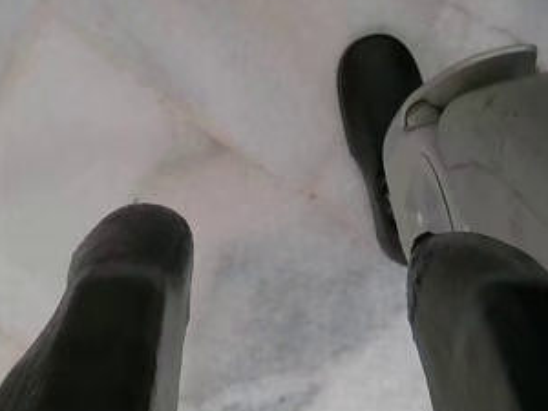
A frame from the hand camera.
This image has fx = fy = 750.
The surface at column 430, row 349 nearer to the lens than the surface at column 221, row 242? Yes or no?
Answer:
Yes
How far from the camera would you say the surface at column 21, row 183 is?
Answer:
About 0.645m
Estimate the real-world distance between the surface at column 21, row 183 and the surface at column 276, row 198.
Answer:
About 0.225m
